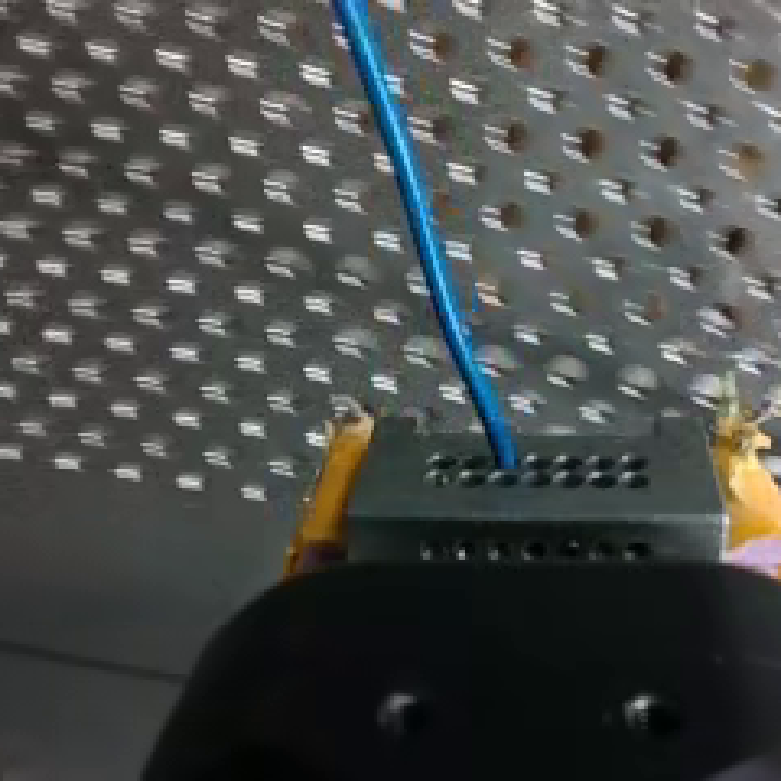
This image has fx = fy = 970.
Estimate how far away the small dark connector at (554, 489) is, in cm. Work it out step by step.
True size ~ 4.3 cm
Opposite edges: (353, 489), (720, 489)
Size in pixels = 720 - 353 = 367 px
Distance = focal length * true size / size in pixels = 970 * 4.3 / 367 = 11.4 cm
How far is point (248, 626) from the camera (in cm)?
8.3
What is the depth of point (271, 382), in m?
0.28
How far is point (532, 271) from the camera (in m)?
0.26
